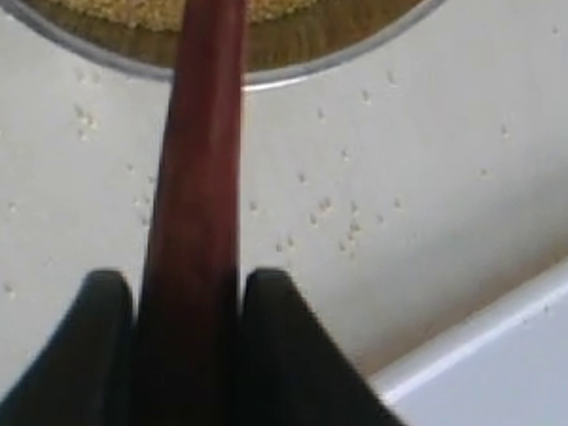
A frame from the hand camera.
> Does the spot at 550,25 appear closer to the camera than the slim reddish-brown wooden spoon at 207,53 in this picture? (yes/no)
no
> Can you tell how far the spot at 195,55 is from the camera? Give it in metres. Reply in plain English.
The spot at 195,55 is at a depth of 0.109 metres.
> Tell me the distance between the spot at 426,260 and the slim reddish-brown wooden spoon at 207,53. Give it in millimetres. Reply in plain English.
The straight-line distance between the spot at 426,260 and the slim reddish-brown wooden spoon at 207,53 is 197 millimetres.
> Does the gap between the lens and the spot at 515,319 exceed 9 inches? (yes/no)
yes
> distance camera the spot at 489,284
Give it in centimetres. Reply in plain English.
In camera coordinates, the spot at 489,284 has a depth of 31.1 centimetres.
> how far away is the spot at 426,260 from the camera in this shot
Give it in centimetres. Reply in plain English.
Along the camera's viewing axis, the spot at 426,260 is 29.6 centimetres out.
